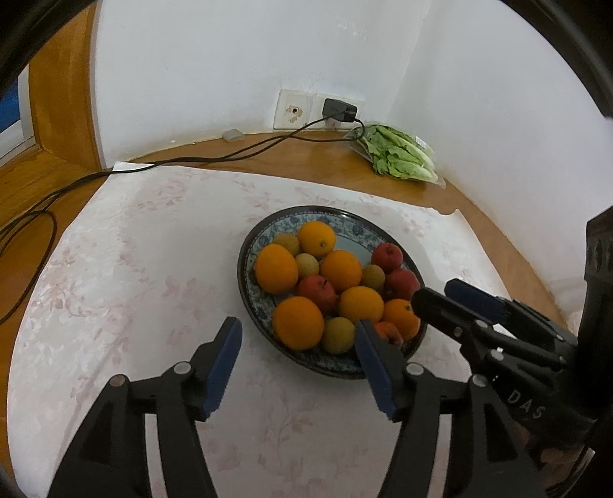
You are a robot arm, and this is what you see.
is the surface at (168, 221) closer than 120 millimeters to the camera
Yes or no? no
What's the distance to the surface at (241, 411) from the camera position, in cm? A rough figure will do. About 13 centimeters from the camera.
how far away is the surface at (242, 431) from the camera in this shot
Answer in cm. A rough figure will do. I'd say 12 centimeters.
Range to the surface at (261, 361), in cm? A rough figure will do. Depth: 15 centimeters.
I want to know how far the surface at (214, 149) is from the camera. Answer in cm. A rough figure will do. 34 centimeters.
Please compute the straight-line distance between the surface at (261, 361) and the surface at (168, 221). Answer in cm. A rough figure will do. I get 17 centimeters.
